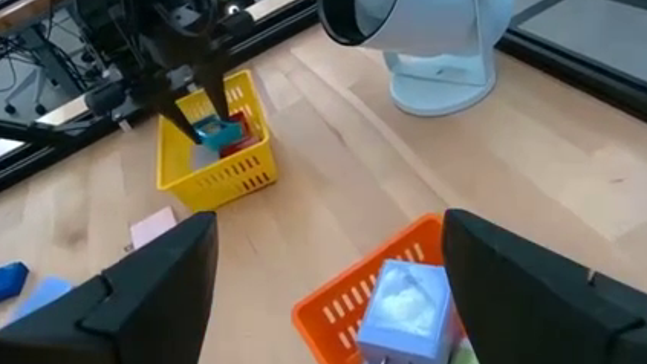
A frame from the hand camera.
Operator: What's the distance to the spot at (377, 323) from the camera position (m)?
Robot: Depth: 0.279 metres.
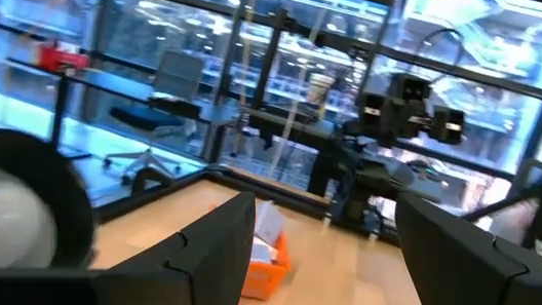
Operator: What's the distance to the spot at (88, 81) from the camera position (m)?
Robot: Depth: 2.198 metres.
